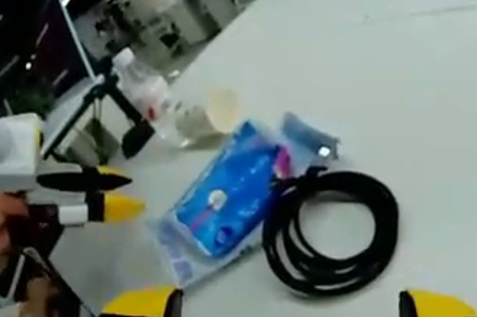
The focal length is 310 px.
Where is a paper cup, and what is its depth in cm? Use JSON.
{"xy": [215, 117], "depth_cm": 41.6}
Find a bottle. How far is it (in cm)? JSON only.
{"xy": [144, 86], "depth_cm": 40.2}
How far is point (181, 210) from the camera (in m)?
0.29
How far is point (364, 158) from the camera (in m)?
0.28
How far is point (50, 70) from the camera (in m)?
0.64
